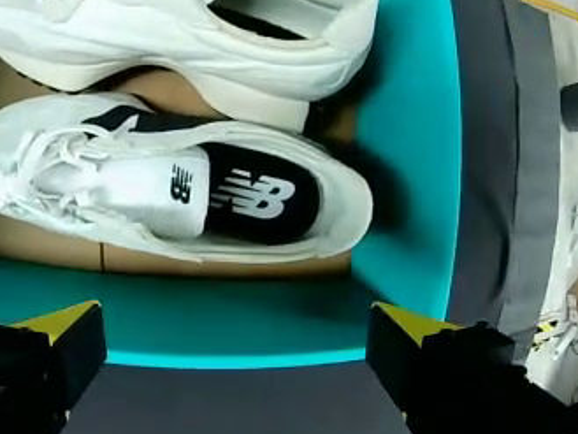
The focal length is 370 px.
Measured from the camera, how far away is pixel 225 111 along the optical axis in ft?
0.796

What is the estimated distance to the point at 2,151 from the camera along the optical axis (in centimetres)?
18.3

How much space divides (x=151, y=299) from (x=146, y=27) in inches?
6.80

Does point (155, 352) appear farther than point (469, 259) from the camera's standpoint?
No

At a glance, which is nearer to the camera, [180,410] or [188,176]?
[188,176]

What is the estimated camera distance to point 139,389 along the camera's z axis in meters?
0.302

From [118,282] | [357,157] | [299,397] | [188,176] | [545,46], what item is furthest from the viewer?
[545,46]

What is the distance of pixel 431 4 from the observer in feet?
0.579

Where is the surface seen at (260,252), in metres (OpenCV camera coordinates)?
(-0.016, 0.021, 0.217)

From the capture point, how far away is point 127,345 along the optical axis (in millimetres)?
166

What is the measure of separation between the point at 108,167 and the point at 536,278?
486 millimetres

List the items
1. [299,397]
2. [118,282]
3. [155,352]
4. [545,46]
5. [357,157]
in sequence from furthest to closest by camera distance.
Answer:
[545,46]
[299,397]
[357,157]
[118,282]
[155,352]

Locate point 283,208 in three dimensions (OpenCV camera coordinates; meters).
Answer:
(-0.003, -0.006, 0.250)

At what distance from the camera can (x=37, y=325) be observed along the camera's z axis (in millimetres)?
78

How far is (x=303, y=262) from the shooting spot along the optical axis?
0.307m

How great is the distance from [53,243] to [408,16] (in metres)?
0.318

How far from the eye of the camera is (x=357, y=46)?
18.0 cm

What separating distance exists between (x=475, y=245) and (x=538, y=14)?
0.320 meters

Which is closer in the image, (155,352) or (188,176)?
(155,352)

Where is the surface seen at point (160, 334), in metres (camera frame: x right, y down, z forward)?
(-0.067, 0.065, 0.183)

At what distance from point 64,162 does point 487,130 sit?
385 millimetres

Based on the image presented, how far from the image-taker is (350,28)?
17.0 centimetres

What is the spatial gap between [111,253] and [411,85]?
255 millimetres
